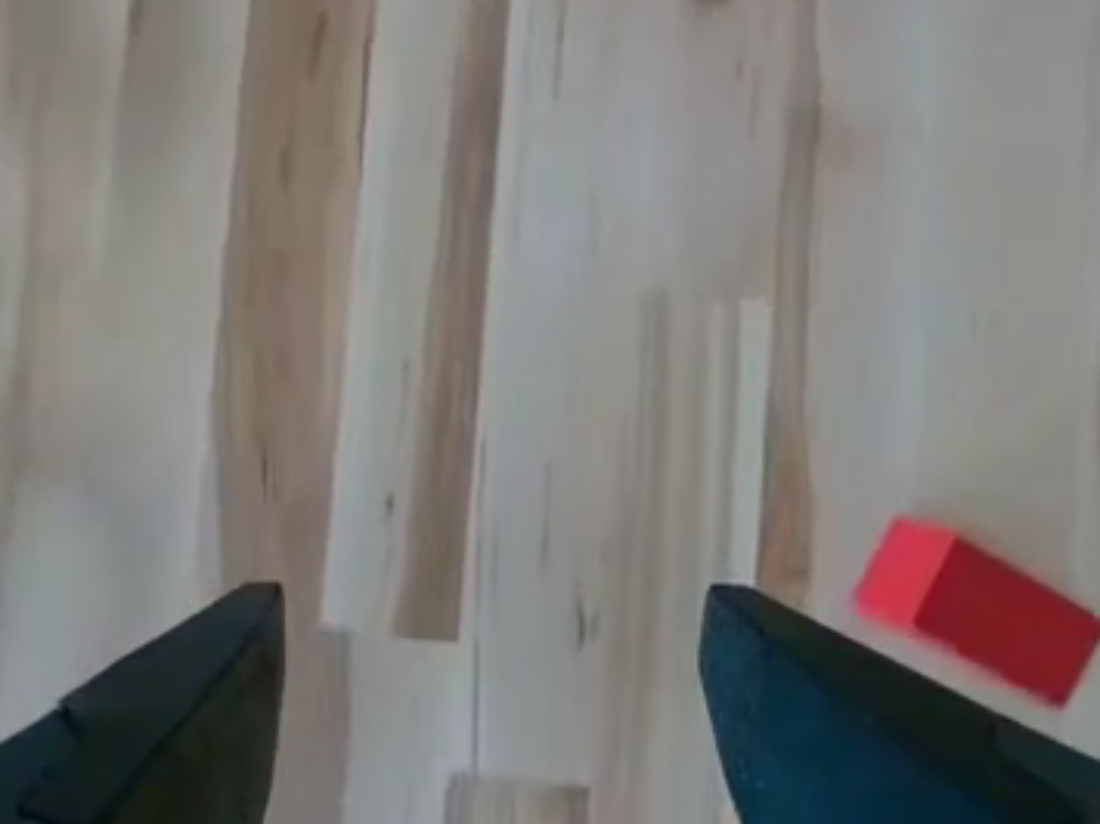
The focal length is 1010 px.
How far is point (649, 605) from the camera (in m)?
0.309
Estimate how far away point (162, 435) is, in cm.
33.4
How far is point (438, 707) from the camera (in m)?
0.316
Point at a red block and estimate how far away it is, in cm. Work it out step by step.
Location: (946, 593)
Opposite edges: (875, 558), (1088, 657)
Apparent size = sqrt((1088 - 875)^2 + (657 - 558)^2) = 235 px
Real size: about 6.6 cm
Depth = focal length * real size / apparent size = 1010 * 6.6 / 235 = 28.4 cm
